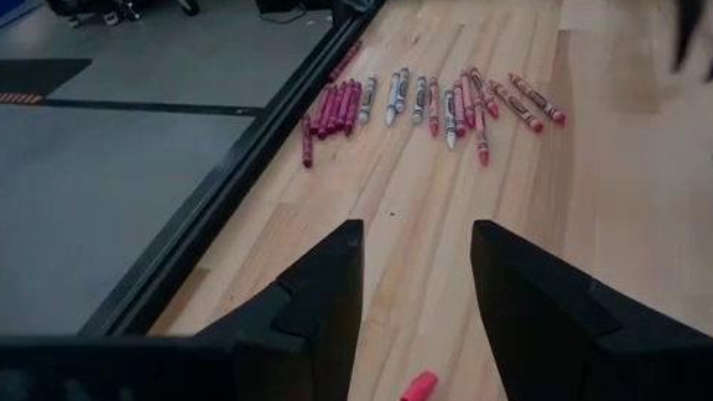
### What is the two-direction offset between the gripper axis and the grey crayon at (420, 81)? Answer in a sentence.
In the end effector's frame, pointing the fingers straight at the grey crayon at (420, 81) calls for a shift of 2.8 centimetres to the right and 3.7 centimetres down.

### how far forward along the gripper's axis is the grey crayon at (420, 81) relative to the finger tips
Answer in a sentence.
The remaining forward travel before the fingers are even with the grey crayon at (420, 81) is 40.9 centimetres.

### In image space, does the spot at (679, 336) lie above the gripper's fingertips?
No.

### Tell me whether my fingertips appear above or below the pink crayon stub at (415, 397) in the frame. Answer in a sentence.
In the frame, the fingertips are above the pink crayon stub at (415, 397).

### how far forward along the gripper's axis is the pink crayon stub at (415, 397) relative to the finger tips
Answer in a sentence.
The remaining forward travel before the fingers are even with the pink crayon stub at (415, 397) is 10.3 centimetres.

